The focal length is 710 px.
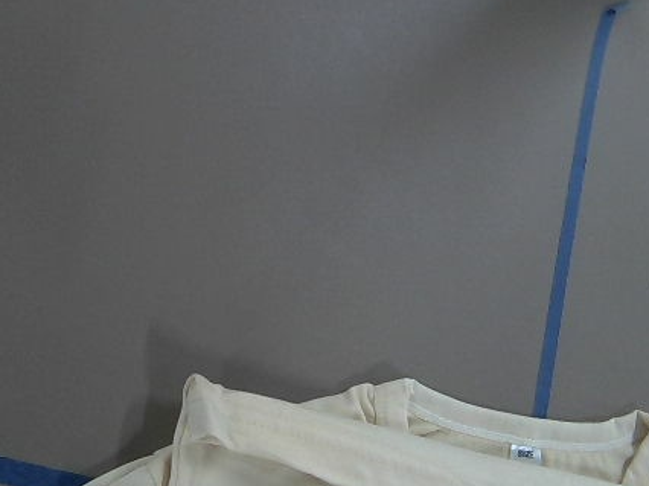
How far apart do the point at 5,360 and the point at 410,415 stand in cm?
19.0

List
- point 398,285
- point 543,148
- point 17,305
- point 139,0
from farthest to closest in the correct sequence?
point 543,148
point 398,285
point 139,0
point 17,305

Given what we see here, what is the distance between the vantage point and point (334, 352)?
338 millimetres

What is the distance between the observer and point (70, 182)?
294 millimetres

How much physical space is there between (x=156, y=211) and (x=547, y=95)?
24.6cm

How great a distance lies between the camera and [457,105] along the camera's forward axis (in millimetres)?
397

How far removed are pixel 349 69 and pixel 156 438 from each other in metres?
0.20

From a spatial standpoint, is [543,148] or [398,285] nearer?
[398,285]

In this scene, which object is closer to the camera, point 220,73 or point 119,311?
point 119,311

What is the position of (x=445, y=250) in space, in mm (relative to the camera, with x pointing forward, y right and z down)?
(376, 63, 4)

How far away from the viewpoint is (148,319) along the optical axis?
0.30 m

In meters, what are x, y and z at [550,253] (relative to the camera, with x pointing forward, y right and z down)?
(0.409, 0.126, 0.006)

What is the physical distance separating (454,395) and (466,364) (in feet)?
0.06

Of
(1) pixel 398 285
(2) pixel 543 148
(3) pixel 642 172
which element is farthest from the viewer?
(3) pixel 642 172

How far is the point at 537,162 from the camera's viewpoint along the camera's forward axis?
0.42 meters

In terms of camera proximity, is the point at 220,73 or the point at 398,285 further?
the point at 398,285

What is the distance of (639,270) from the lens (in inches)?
17.27

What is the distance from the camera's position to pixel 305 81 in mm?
355

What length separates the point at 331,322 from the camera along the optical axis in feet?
1.11

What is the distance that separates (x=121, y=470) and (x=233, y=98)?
175 mm

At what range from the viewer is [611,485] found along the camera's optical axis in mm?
394

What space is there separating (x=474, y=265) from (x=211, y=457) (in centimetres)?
17.3

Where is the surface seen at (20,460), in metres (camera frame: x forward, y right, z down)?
(0.267, -0.120, 0.086)
